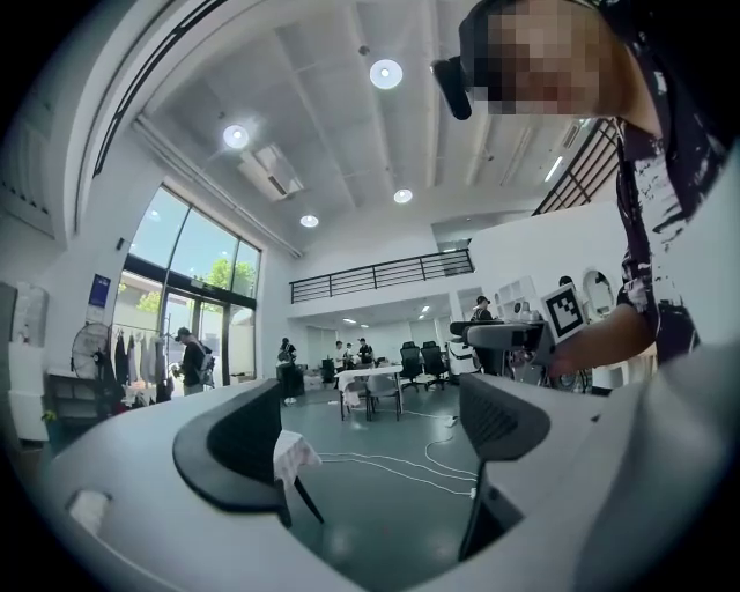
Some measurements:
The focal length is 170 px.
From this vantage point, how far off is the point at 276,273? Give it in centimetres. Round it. Approximately 543 centimetres
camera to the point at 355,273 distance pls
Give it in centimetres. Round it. Approximately 557 centimetres
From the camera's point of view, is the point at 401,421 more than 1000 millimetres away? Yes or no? Yes
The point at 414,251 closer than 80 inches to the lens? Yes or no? No
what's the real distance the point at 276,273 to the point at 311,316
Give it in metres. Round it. Approximately 1.86 metres
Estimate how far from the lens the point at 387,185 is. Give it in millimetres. Approximately 5095 millimetres
